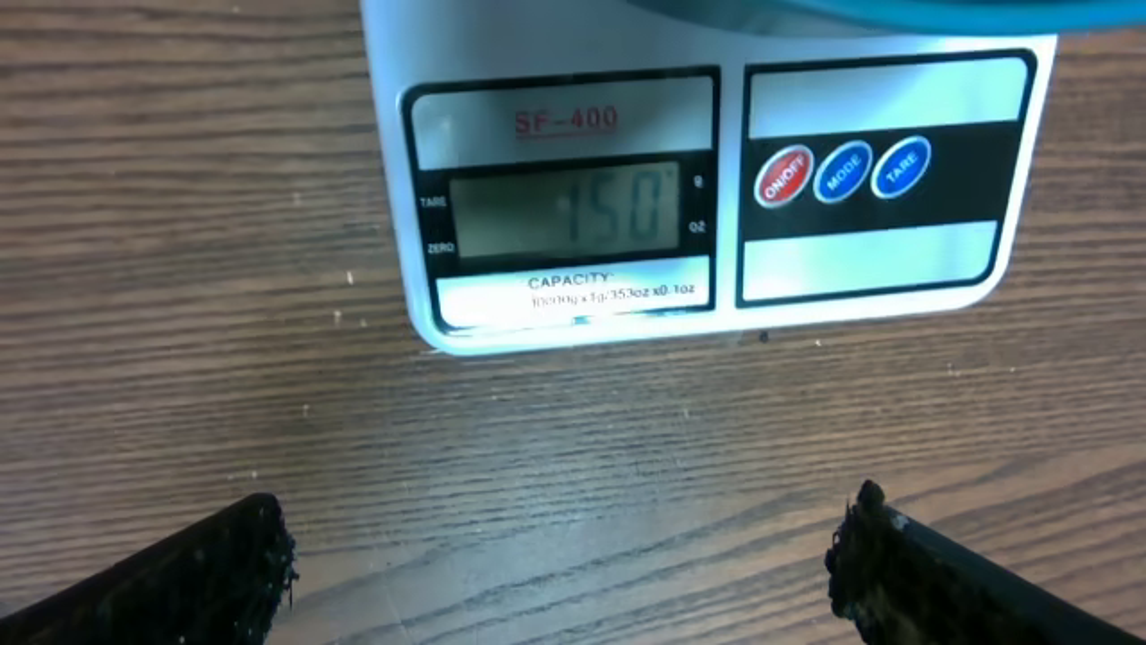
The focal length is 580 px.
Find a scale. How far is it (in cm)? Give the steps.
Pixel: (670, 176)
Edge pixels: (387, 177), (1026, 177)
Size in the image = 1026 - 387 = 639 px
True size ≈ 15.2 cm
Distance from the camera = focal length · true size / size in the image = 580 · 15.2 / 639 = 13.8 cm
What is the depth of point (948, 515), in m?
0.184
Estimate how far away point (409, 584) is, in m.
0.172
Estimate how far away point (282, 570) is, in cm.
9.5
